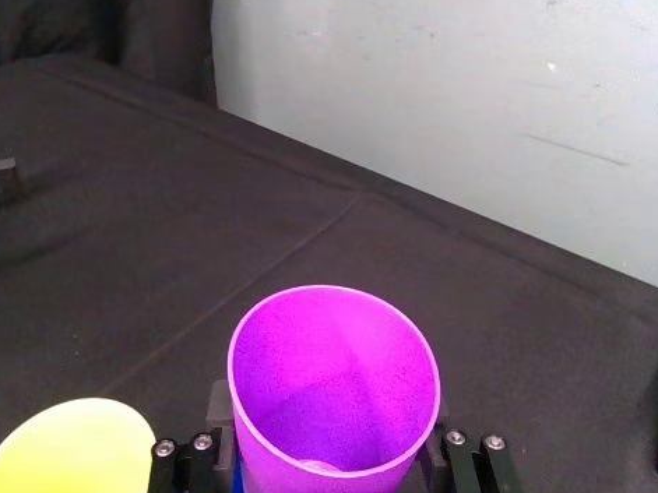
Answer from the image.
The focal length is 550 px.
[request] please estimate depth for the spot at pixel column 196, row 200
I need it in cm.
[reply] 48.2 centimeters.
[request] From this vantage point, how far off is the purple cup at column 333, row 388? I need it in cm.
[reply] 18.8 centimeters.
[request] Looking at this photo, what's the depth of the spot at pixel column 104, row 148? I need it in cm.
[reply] 55.3 centimeters.
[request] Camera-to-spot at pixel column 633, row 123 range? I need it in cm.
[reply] 60.9 centimeters.
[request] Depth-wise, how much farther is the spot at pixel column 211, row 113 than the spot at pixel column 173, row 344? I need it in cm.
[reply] 26.7 centimeters.
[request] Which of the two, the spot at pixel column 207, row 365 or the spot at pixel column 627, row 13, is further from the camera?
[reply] The spot at pixel column 627, row 13.
